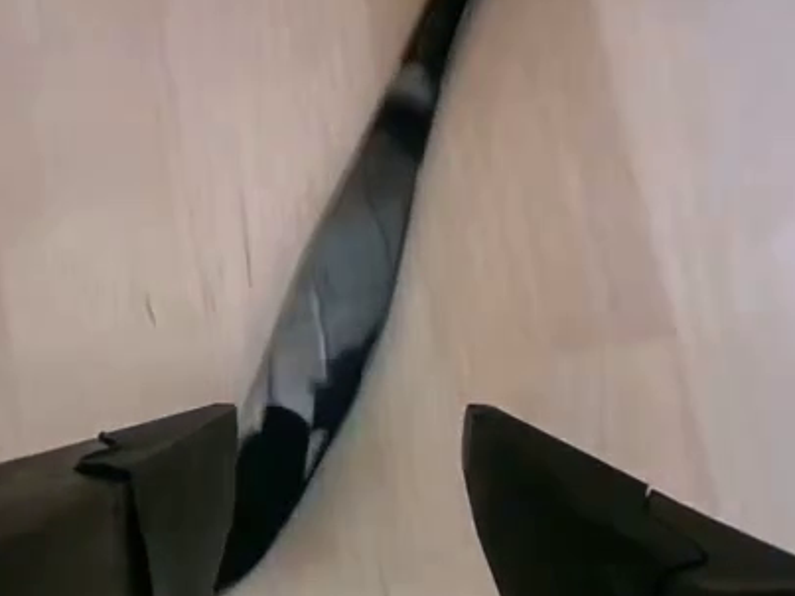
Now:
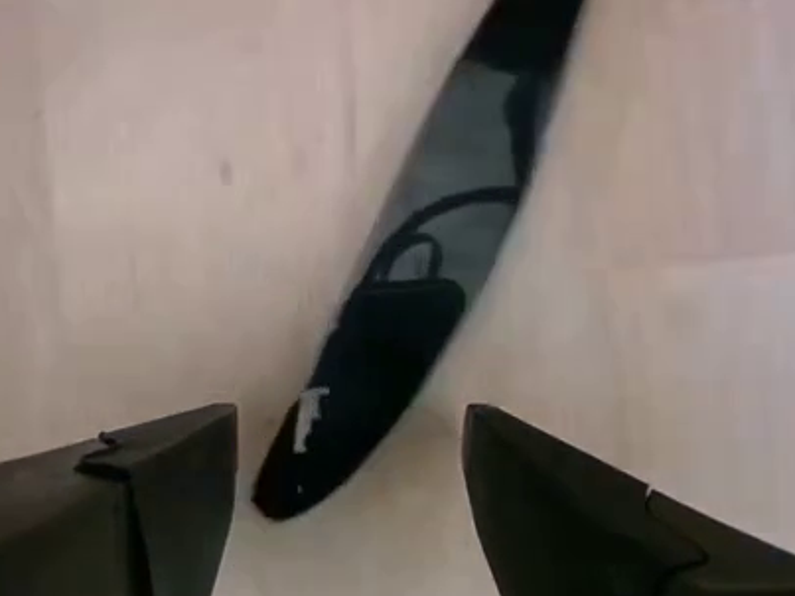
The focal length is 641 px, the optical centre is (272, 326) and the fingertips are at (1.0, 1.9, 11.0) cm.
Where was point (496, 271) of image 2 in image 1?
[371, 371]
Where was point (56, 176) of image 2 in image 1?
[12, 321]
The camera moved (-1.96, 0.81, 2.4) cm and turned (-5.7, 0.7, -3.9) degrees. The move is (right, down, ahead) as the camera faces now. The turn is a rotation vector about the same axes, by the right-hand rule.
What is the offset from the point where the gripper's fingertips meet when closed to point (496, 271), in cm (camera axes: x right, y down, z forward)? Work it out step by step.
In image 1: (371, 371)
Lens distortion: small
Without the rotation = (371, 371) rotated by (5.7, -0.7, 3.9) degrees = (362, 314)
Disparity in x = 362 - 496 = -134 px
Pixels from centre = 362 - 272 = 90 px
Depth = (focal length * move right - pixels from centre * move ahead) / disparity = (641 * (-1.96) - 90 * 2.4) / (-134) = (-1256.36 - 216) / (-134) = -1472.36 / (-134) = 11.0 cm
Right of the camera = (x - centre x) * depth / focal length = (496 - 272) * 11.0 / 641 = 3.8 cm
Down from the camera = (y - centre y) * depth / focal length = (271 - 326) * 11.0 / 641 = -0.9 cm
Offset = (right, down, depth) - fingertips = (3.8, -0.9, 11.0) - (1.0, 1.9, 11.0) = (2.8, -2.8, 0.0) cm
If I closed now, would that point be between the fingertips? no
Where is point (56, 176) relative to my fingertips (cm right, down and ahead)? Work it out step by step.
In image 1: (12, 321)
Lens distortion: small
Without the rotation = (12, 321) rotated by (5.7, -0.7, 3.9) degrees = (4, 239)
Disparity in y = 239 - 176 = 63 px
Pixels from centre = 239 - 326 = -87 px
Depth = (focal length * move down - pixels from centre * move ahead) / disparity = (641 * 0.81 - (-87) * 2.4) / 63 = (519.21 - (-208.8)) / 63 = 728.01 / 63 = 11.6 cm
Right of the camera = (x - centre x) * depth / focal length = (56 - 272) * 11.6 / 641 = -3.9 cm
Down from the camera = (y - centre y) * depth / focal length = (176 - 326) * 11.6 / 641 = -2.7 cm
Offset = (right, down, depth) - fingertips = (-3.9, -2.7, 11.6) - (1.0, 1.9, 11.0) = (-4.9, -4.6, 0.6) cm
If I closed now, would that point be between the fingertips? no
